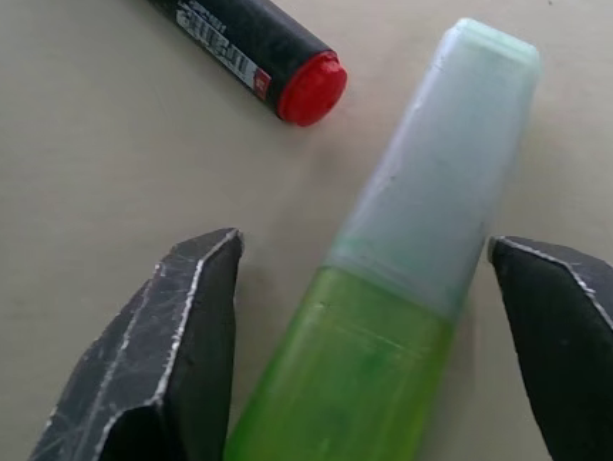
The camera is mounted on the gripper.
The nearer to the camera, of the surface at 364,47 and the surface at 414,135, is the surface at 414,135.
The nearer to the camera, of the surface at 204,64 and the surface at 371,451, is the surface at 371,451.
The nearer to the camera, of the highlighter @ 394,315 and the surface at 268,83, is the highlighter @ 394,315.
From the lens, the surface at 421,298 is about 9.5 cm away.
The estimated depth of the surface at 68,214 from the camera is 10.6 cm.
